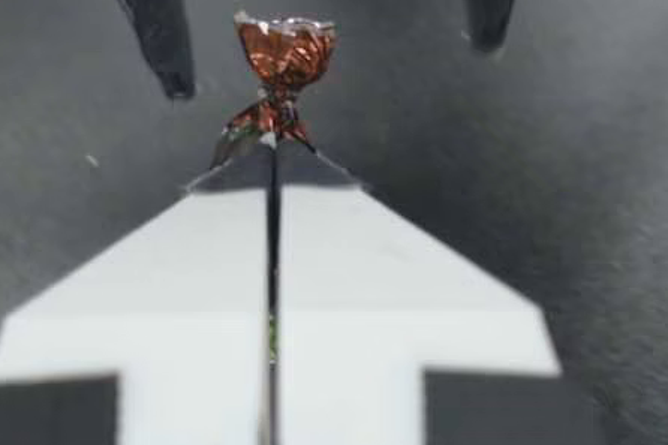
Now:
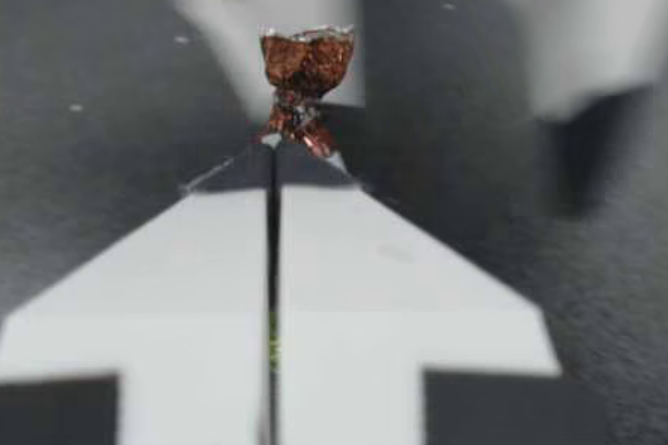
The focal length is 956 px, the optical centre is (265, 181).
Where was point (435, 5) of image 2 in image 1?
[445, 37]
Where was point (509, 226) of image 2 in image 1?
[533, 256]
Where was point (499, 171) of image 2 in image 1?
[520, 200]
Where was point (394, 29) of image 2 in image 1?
[406, 63]
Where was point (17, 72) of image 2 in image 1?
[31, 128]
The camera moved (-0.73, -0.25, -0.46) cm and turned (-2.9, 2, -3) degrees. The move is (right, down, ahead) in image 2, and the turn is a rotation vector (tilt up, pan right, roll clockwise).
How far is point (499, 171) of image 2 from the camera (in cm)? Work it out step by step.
Match in image 1: (520, 200)
Lens distortion: small
Without the rotation = (520, 200) rotated by (2.9, -2, 3) degrees = (484, 164)
Parallax in x = 484 - 499 = -15 px
Pixels from centre = 484 - 265 = 219 px
Depth = (focal length · move right - pixels from centre · move ahead) / parallax = (956 · (-0.73) - 219 · (-0.46)) / (-15) = (-697.88 - (-100.74)) / (-15) = -597.14 / (-15) = 39.8 cm
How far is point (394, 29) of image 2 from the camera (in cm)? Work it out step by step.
Match in image 1: (406, 63)
Lens distortion: small
Without the rotation = (406, 63) rotated by (2.9, -2, 3) degrees = (380, 21)
Parallax in x = 380 - 394 = -14 px
Pixels from centre = 380 - 265 = 115 px
Depth = (focal length · move right - pixels from centre · move ahead) / parallax = (956 · (-0.73) - 115 · (-0.46)) / (-14) = (-697.88 - (-52.9)) / (-14) = -644.98 / (-14) = 46.1 cm
